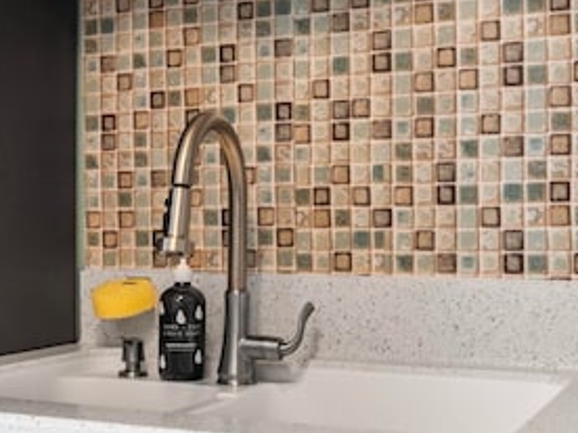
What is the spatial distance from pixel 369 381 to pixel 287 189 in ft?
1.10

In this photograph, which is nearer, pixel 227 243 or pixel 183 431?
pixel 183 431

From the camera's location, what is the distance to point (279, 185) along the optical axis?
1692mm

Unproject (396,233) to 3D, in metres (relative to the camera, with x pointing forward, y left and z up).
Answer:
(1.61, -0.16, -0.03)

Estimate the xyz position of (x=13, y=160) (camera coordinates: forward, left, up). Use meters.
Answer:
(1.69, 0.44, 0.09)

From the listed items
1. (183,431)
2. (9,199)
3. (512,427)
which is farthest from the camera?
(9,199)

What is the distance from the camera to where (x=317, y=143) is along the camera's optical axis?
1.67m

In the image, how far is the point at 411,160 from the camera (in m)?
1.61

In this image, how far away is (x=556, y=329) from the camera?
4.95 ft

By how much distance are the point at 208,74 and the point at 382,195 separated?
14.1 inches

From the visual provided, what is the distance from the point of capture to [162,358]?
1626 mm

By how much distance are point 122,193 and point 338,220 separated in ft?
1.29

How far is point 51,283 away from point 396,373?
608mm

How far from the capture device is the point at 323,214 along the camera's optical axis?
65.4 inches

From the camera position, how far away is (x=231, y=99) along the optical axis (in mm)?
1727

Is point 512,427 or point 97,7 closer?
point 512,427

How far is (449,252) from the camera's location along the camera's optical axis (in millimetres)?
1581

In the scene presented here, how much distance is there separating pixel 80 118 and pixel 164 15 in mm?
236

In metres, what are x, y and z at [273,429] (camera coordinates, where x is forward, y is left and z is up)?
(1.08, 0.02, -0.21)

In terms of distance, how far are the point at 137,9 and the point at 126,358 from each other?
0.59 m

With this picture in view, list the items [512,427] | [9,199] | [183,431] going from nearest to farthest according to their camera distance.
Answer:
[183,431] < [512,427] < [9,199]

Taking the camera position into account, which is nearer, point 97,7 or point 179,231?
point 179,231

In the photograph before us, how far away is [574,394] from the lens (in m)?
1.31
